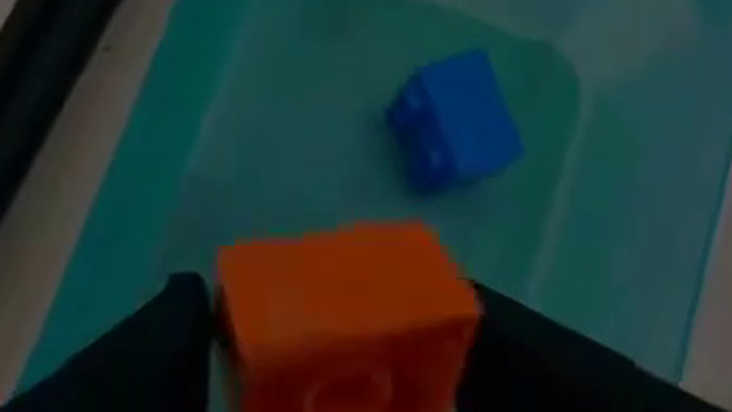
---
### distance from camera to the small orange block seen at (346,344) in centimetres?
About 8.3 centimetres.

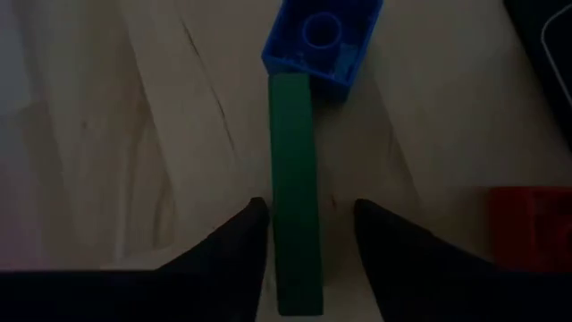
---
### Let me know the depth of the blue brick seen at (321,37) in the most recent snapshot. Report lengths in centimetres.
About 10.1 centimetres.

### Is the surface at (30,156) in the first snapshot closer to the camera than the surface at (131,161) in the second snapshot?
No.

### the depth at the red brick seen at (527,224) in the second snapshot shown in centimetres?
About 8.7 centimetres.

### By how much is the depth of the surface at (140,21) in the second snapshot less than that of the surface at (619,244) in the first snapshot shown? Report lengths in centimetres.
9.6 centimetres.

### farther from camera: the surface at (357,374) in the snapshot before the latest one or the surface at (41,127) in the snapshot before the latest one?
The surface at (41,127) in the snapshot before the latest one.

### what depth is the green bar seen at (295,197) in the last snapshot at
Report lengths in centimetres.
About 8.6 centimetres.

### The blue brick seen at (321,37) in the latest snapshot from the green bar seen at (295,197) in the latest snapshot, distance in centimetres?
About 5.7 centimetres.

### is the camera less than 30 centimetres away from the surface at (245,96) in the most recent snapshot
Yes.

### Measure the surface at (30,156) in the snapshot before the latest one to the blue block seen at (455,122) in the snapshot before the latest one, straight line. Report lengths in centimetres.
About 11.9 centimetres.

